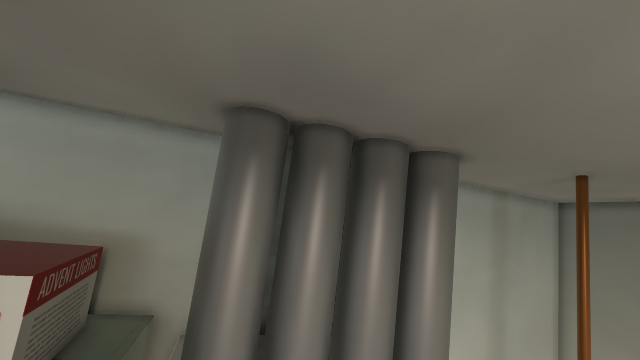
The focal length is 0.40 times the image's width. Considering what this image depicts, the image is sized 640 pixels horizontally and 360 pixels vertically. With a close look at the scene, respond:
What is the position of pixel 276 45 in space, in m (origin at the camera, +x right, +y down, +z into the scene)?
(-0.047, -0.144, 0.288)

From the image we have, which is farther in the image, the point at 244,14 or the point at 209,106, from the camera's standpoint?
the point at 209,106

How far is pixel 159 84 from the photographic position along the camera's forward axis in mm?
425

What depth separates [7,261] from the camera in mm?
360

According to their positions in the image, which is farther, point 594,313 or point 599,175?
point 594,313

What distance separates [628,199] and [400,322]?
2.771 ft

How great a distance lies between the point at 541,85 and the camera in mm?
298

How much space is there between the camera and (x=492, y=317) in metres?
0.883

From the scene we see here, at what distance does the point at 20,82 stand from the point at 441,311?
0.908m

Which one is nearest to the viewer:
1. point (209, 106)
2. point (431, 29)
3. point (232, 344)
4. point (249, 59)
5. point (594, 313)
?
point (431, 29)

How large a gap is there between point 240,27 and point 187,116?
0.360 meters

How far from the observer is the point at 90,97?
20.69 inches

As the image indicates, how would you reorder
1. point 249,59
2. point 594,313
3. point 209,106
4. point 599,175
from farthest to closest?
point 594,313 → point 599,175 → point 209,106 → point 249,59

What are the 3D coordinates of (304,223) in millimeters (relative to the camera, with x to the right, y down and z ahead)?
(-28, 78, 480)

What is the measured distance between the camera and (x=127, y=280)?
597 millimetres

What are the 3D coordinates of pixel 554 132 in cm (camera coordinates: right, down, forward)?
(36.1, -7.3, 41.4)

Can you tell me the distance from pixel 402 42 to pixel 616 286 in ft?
3.702

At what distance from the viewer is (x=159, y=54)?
13.23 inches

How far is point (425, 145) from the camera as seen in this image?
555 mm

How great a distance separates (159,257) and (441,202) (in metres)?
0.641

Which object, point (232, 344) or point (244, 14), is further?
point (232, 344)

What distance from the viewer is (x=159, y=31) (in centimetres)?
29.0

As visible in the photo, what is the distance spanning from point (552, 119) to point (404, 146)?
0.235 metres
